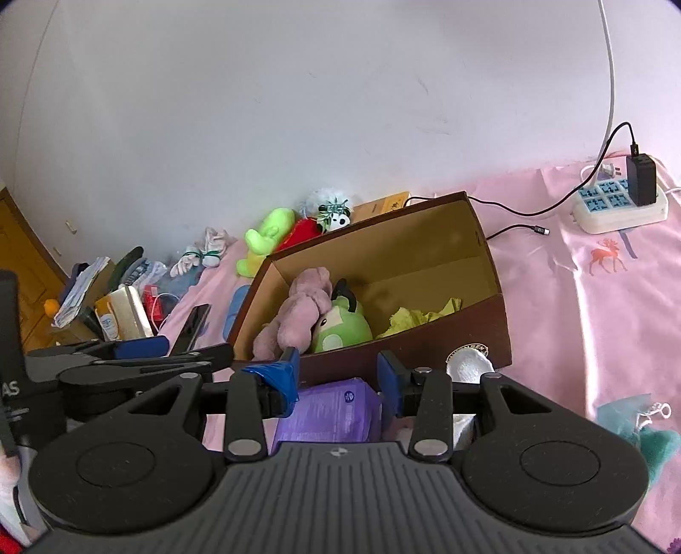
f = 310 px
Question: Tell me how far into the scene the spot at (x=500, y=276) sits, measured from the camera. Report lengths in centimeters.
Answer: Approximately 38.7 centimeters.

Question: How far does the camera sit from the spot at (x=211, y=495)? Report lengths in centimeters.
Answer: 4.1 centimeters from the camera.

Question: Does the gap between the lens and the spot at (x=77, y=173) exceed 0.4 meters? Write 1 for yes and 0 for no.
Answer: 1

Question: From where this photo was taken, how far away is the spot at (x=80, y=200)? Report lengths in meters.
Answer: Around 1.039 meters.

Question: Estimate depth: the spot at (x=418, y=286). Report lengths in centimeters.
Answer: The spot at (x=418, y=286) sits about 44.9 centimeters away.

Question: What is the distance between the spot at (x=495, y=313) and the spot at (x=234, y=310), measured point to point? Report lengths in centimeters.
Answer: Looks like 49.1 centimeters.

